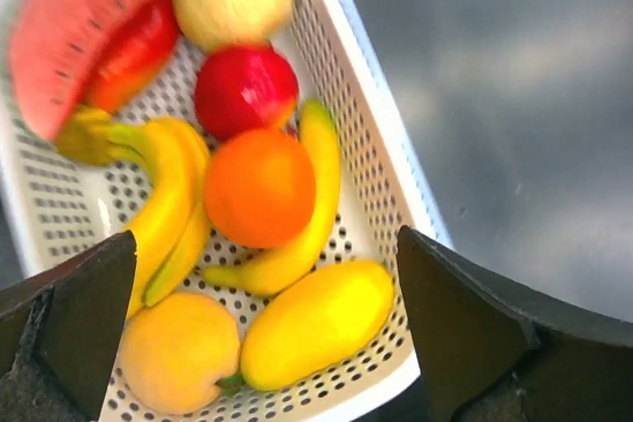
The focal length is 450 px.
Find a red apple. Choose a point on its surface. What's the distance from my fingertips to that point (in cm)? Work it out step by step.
Where the fingertips would meet: at (265, 241), depth ~ 14.9 cm
Red apple: at (247, 91), depth ~ 30.3 cm
Forward = object depth - fingertip depth = 30.3 - 14.9 = 15.4 cm
Right of the fingertips ~ -1.4 cm
Down from the fingertips ~ -8.1 cm
Total distance = sqrt(forward**2 + right**2 + down**2) = sqrt(15.4**2 + (-1.4)**2 + (-8.1)**2) = 17.5 cm
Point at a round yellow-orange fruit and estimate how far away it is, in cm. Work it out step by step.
Pixel: (178, 352)
Edge pixels: (126, 382), (236, 325)
Apparent size = sqrt((236 - 126)**2 + (382 - 325)**2) = 124 px
True size ~ 7.8 cm
Distance = focal length * true size / apparent size = 450 * 7.8 / 124 = 28.3 cm
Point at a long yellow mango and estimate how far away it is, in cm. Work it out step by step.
Pixel: (315, 322)
Edge pixels: (240, 360), (392, 283)
Apparent size = sqrt((392 - 240)**2 + (360 - 283)**2) = 170 px
True size ~ 11.5 cm
Distance = focal length * true size / apparent size = 450 * 11.5 / 170 = 30.4 cm
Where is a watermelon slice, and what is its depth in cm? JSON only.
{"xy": [68, 32], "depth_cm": 30.5}
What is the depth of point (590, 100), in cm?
37.5
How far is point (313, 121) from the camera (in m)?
0.342
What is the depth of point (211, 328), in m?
0.291
